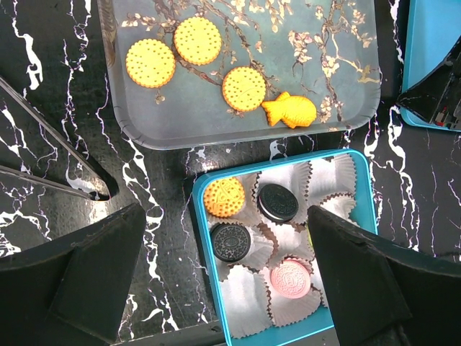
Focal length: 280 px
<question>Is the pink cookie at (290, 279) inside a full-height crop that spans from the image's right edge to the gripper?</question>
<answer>yes</answer>
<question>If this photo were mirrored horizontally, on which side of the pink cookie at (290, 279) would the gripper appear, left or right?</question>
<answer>right</answer>
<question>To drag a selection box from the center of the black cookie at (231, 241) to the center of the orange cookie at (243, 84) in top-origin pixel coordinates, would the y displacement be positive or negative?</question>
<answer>negative</answer>
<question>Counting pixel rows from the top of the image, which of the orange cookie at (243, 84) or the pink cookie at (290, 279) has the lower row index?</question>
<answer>the orange cookie</answer>
